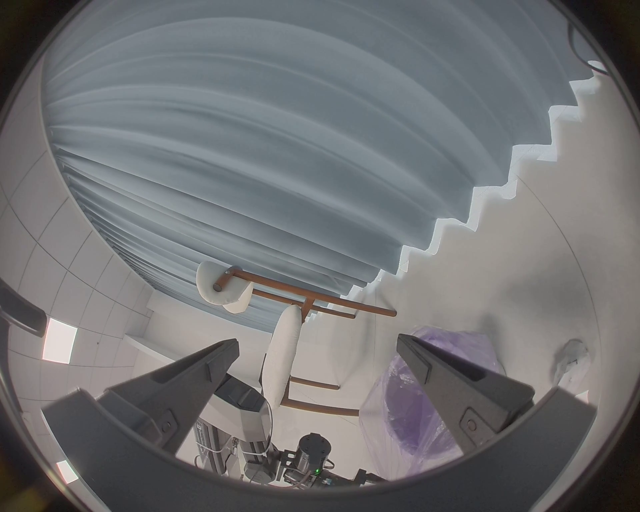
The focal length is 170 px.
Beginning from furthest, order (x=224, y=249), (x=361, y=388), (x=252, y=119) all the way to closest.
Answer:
1. (x=224, y=249)
2. (x=361, y=388)
3. (x=252, y=119)

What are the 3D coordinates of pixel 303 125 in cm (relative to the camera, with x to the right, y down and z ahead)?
(-4.0, -32.3, 36.2)

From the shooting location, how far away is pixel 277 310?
178.7 centimetres

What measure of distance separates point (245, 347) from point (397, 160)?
3.933 meters

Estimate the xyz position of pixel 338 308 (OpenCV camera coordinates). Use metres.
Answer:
(0.139, 0.373, 1.215)

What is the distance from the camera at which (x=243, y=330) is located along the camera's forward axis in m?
3.233

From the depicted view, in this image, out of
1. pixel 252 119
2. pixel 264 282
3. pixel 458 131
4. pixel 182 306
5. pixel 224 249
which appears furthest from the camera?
pixel 182 306

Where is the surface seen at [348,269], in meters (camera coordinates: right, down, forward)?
(0.147, 0.063, 0.861)

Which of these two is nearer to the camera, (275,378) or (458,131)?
(458,131)

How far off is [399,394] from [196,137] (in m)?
0.881

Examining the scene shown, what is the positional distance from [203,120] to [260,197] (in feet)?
1.119

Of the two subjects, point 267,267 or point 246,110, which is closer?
point 246,110

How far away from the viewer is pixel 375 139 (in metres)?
0.366

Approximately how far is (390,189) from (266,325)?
2840 mm

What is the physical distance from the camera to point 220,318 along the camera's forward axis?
317.2 centimetres

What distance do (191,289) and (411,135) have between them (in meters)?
2.461

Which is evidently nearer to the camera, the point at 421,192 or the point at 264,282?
the point at 421,192

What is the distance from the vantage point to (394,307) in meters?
0.725

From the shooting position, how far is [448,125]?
285 mm

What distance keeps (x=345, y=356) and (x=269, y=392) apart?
0.583 metres

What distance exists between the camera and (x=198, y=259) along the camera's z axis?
1.055 meters

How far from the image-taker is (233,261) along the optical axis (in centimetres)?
99.3

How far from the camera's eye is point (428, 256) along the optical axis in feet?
2.085
